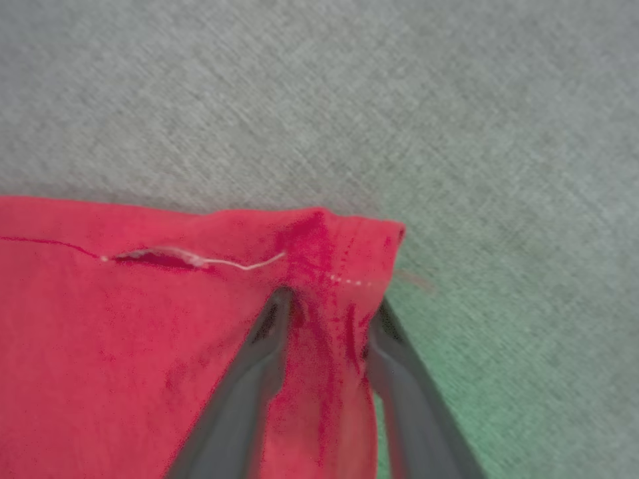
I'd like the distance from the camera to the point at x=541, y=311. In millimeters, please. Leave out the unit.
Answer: 102
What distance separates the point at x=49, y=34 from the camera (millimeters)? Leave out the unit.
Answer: 98
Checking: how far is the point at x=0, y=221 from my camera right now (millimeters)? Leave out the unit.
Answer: 94
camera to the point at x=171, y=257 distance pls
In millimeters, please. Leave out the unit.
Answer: 94
